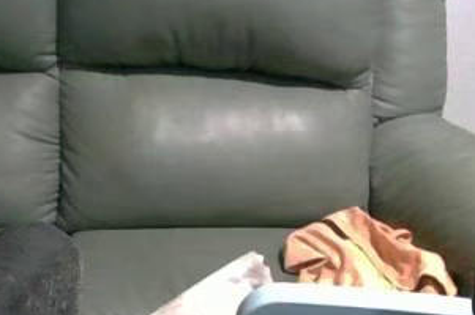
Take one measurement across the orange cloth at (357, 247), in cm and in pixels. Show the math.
Actual span ≈ 21.1 cm
Edge pixels: (287, 241), (439, 255)
Apparent span = sqrt((439 - 287)^2 + (255 - 241)^2) = 153 px
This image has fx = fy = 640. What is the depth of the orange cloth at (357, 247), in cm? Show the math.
Depth = focal length * actual span / apparent span = 640 * 21.1 / 153 = 88.3 cm
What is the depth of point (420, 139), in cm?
107.1
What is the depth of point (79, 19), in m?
0.97
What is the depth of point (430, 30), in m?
1.16
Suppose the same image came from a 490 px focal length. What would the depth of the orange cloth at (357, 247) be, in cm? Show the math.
Depth = focal length * actual span / apparent span = 490 * 21.1 / 153 = 67.6 cm
